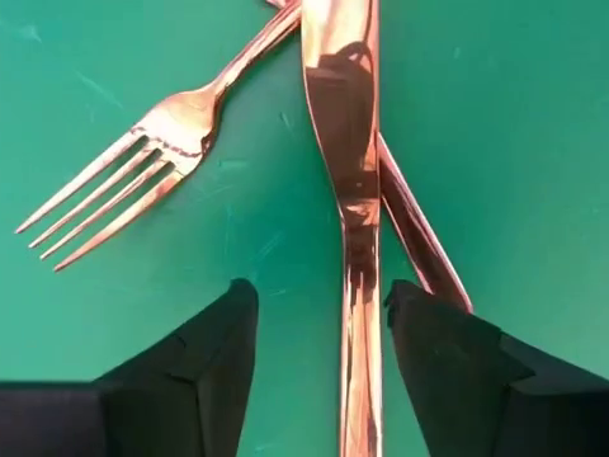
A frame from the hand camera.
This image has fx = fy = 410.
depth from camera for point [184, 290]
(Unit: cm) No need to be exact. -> about 12 cm
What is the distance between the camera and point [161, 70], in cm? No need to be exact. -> about 11 cm
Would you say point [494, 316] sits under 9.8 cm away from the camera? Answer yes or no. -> no
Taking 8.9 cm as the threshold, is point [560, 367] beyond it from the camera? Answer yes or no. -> no
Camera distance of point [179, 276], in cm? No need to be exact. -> about 12 cm
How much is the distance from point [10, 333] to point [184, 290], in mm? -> about 59 mm
